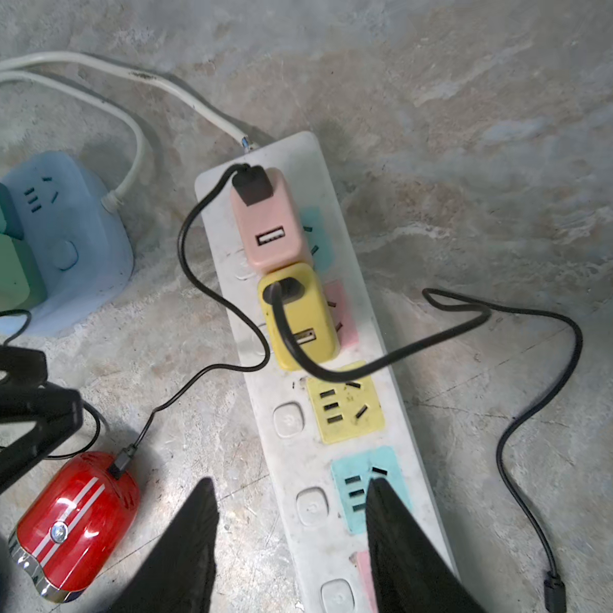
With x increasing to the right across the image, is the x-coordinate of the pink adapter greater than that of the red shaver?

Yes.

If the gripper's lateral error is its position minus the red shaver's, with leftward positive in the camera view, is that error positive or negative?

Negative.

